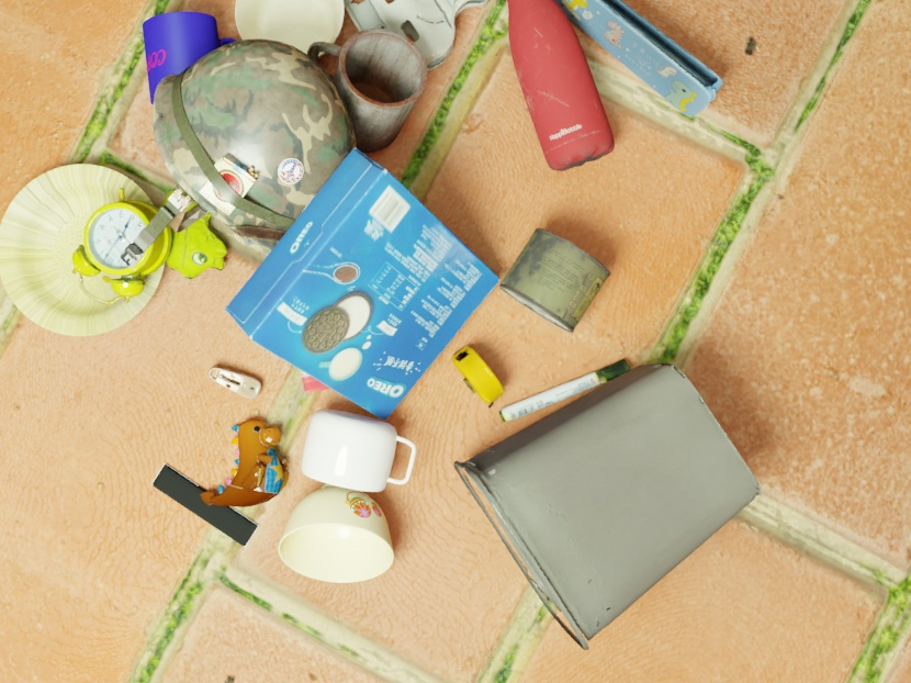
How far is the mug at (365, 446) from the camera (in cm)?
104.4
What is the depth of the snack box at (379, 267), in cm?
99.1
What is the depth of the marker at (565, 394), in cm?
107.2
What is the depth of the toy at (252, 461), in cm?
108.0
